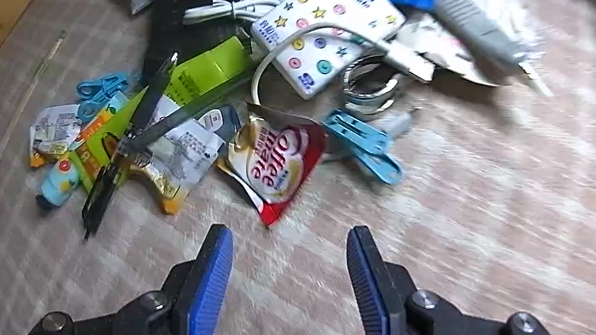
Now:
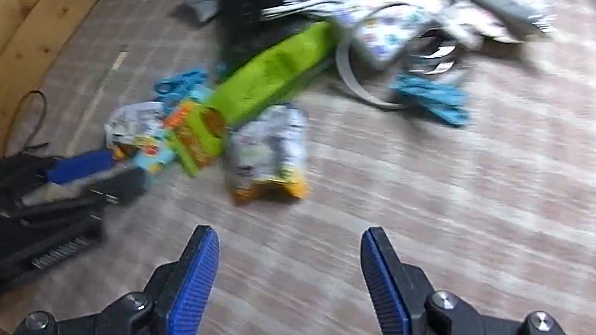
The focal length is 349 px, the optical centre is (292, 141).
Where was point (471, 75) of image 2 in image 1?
[422, 118]
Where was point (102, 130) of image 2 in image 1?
[28, 131]
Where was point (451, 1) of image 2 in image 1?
[407, 20]
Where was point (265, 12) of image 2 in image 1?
[188, 14]
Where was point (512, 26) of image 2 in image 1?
[487, 62]
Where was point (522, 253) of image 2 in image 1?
out of view
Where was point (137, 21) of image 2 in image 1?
[80, 2]
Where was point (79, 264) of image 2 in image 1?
[6, 267]
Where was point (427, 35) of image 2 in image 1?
[368, 62]
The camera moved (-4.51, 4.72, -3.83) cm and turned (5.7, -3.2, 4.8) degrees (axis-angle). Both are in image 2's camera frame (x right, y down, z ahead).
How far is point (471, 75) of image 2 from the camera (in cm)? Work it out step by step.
In image 1: (422, 118)
Lens distortion: too large to triangulate
Estimated depth ≈ 22.5 cm
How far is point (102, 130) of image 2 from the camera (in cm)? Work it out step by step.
In image 1: (28, 131)
Lens distortion: too large to triangulate
Estimated depth ≈ 33.4 cm
